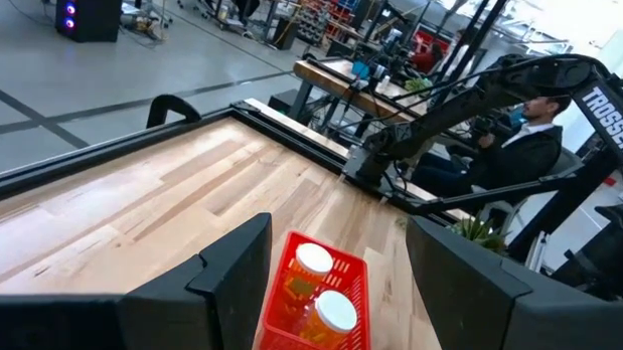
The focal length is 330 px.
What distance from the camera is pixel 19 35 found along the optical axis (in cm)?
264.5

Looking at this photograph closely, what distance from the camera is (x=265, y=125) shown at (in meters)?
0.812

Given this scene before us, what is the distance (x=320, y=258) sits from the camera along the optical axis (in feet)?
1.281

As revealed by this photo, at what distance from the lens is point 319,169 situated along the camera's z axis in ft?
2.496

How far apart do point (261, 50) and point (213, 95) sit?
199.1 centimetres

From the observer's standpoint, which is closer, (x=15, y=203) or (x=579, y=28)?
(x=15, y=203)

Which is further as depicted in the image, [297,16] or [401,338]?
[297,16]

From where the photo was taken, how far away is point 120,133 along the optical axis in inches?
81.60

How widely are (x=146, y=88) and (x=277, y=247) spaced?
2.775 meters

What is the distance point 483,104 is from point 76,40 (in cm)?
363.5

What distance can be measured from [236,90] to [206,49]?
126.7 cm

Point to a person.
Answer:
[534,133]

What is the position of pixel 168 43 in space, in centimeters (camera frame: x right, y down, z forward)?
(-172.6, -158.8, 393.1)

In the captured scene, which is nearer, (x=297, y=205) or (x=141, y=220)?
(x=141, y=220)

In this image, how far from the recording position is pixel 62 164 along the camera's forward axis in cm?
42.7

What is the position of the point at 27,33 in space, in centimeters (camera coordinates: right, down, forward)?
(-237.0, -118.2, 272.0)

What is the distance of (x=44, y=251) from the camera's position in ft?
1.100

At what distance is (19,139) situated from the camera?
1.675 m
